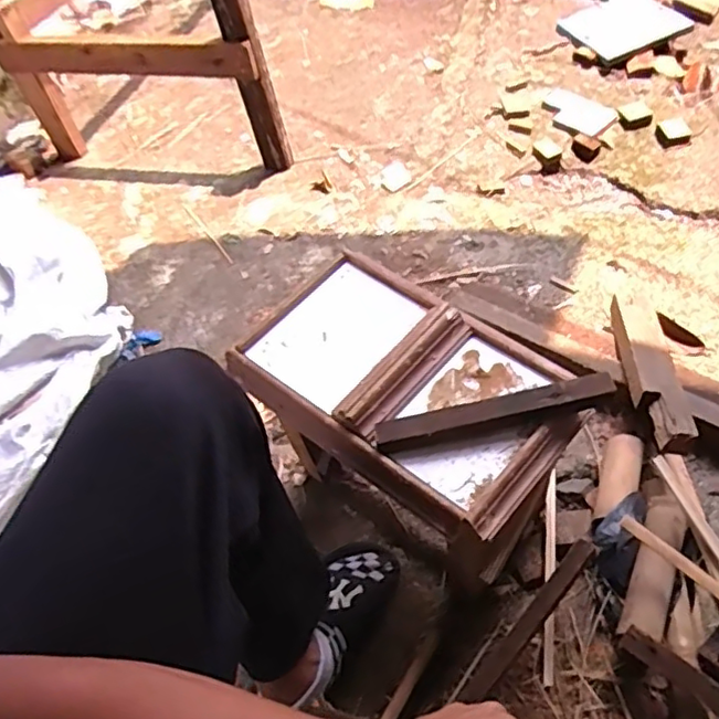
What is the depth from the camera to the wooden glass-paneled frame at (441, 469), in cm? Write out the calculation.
Opposite edges: (235, 347), (527, 526)
Physical span across the line of sight ~ 37.7 cm
Span in the image = sqrt((527 - 235)**2 + (526 - 347)**2) = 342 px
Focal length ~ 660 px
Distance = focal length * physical span / span in the image = 660 * 37.7 / 342 = 72.8 cm
